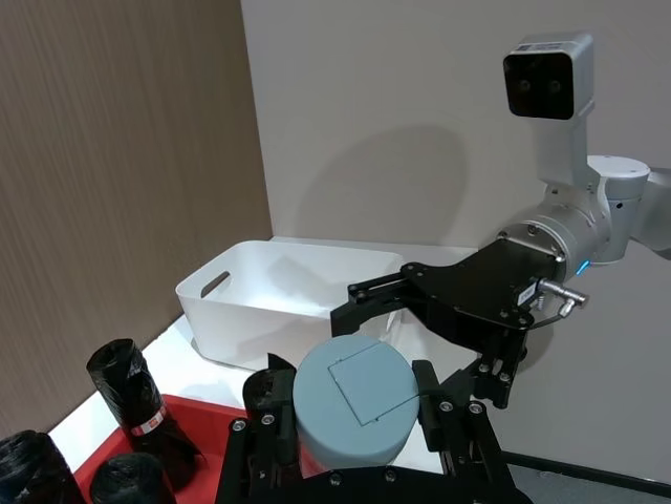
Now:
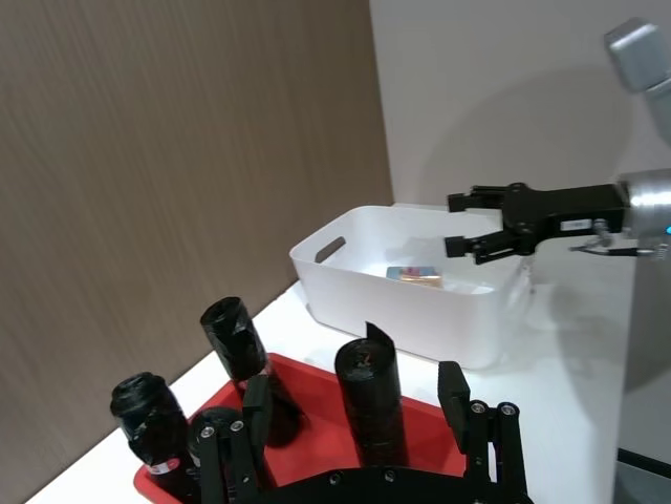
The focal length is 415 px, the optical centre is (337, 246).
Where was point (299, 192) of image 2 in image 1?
[180, 226]
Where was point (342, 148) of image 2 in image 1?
[223, 183]
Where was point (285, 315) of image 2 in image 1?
[170, 352]
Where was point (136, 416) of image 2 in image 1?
[16, 482]
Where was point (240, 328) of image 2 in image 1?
[135, 370]
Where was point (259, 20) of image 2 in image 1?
[140, 54]
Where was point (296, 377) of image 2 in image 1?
[191, 416]
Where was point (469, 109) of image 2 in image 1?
[341, 152]
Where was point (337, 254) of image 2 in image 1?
[220, 288]
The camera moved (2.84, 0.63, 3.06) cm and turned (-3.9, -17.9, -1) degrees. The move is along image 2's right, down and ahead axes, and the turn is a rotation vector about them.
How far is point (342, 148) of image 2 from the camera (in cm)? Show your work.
In image 1: (223, 183)
Lens distortion: small
Corrected for the turn = (223, 183) rotated by (3.9, 17.9, 1) degrees = (356, 155)
Shift in x = 356 - 342 = 14 px
Pixels from centre = 356 - 337 = 19 px
Depth = (focal length × move right - pixels from centre × move ahead) / shift = (415 × 2.84 - 19 × 3.06) / 14 = (1178.6 - 58.14) / 14 = 1120.46 / 14 = 80.0 cm
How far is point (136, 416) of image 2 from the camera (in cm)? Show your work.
In image 1: (16, 482)
Lens distortion: small
Corrected for the turn = (16, 482) rotated by (3.9, 17.9, 1) degrees = (191, 409)
Shift in x = 191 - 136 = 55 px
Pixels from centre = 191 - 337 = -146 px
Depth = (focal length × move right - pixels from centre × move ahead) / shift = (415 × 2.84 - (-146) × 3.06) / 55 = (1178.6 - (-446.76)) / 55 = 1625.36 / 55 = 29.6 cm
